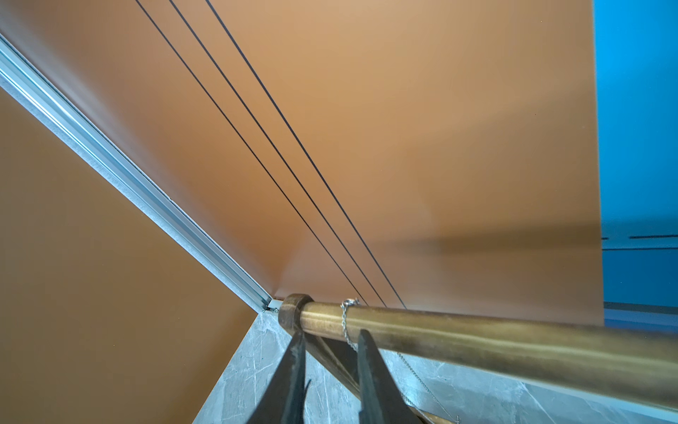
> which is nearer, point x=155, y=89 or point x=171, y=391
point x=155, y=89
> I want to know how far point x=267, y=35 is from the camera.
18.5 centimetres
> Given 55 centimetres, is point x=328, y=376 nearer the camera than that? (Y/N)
Y
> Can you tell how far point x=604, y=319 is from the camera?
22.1 centimetres
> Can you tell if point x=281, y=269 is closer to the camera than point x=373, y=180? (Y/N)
N
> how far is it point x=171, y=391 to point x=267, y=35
61.8 centimetres
